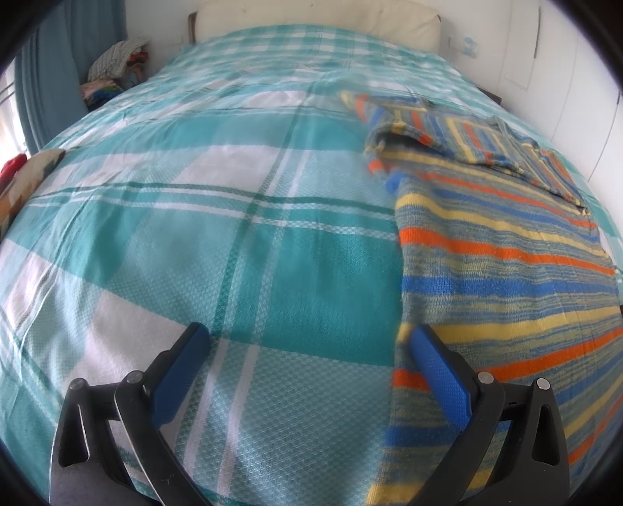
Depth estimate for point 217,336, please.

About 9.6 cm.

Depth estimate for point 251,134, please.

About 20.8 cm.

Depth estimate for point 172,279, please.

About 11.0 cm.

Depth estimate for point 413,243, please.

About 12.0 cm.

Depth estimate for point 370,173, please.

About 16.9 cm.

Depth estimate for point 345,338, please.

About 9.7 cm.

